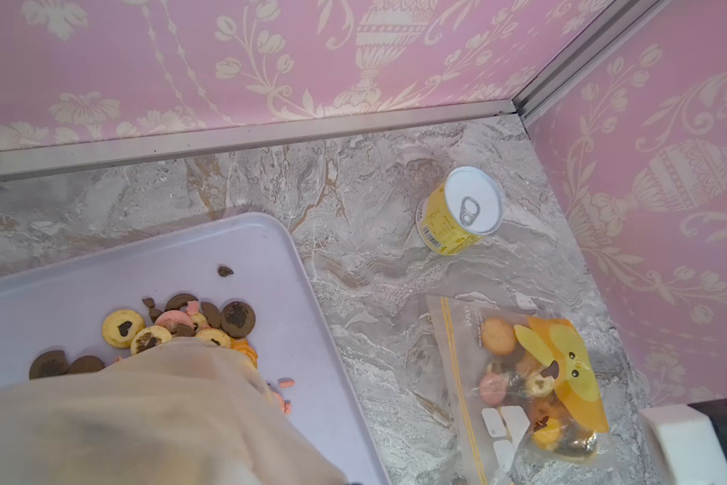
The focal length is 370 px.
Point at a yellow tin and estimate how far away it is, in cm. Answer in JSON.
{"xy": [459, 214], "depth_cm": 39.0}
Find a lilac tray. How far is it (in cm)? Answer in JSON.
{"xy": [23, 313], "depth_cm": 28.3}
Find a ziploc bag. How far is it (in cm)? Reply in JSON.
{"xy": [522, 385], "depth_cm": 40.2}
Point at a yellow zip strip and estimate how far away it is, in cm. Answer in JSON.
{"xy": [445, 302], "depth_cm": 41.8}
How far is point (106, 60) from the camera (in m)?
0.286
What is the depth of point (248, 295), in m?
0.347
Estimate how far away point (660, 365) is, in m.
0.546
